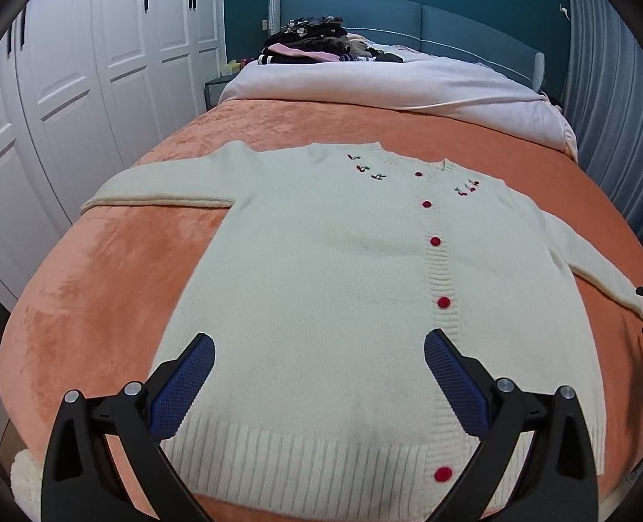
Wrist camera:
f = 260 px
closer one (the spot at pixel x=138, y=390, the spot at pixel x=209, y=253) - the spot at pixel x=138, y=390
depth reading for the spot at pixel x=315, y=255 - 26.2cm
the spot at pixel x=118, y=285 depth - 23.1cm
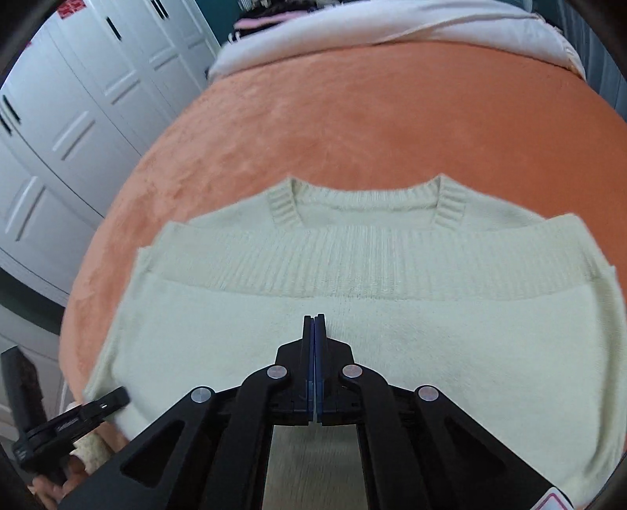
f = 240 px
closer one (the spot at pixel x=160, y=108, the spot at pixel x=282, y=146) - the spot at pixel x=282, y=146
depth reading for the spot at pixel x=208, y=126 - 42.6cm
the spot at pixel x=245, y=341 depth - 16.2cm
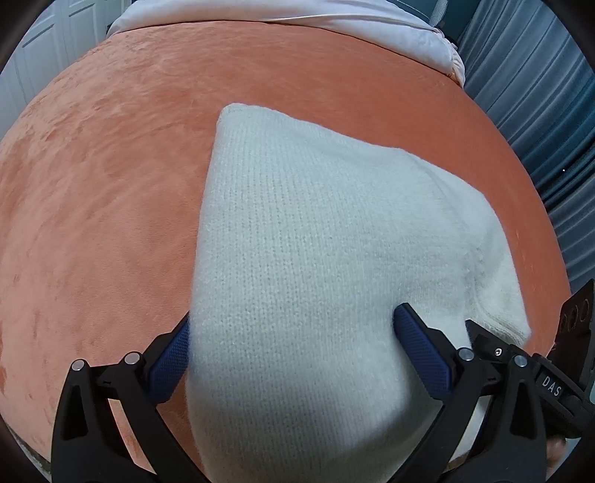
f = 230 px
closer one (the spot at pixel x=227, y=57, the spot at pixel x=309, y=294) - the spot at pixel x=309, y=294
depth reading for the spot at pixel x=177, y=157 - 17.5cm
the spot at pixel x=257, y=99 depth - 23.6cm
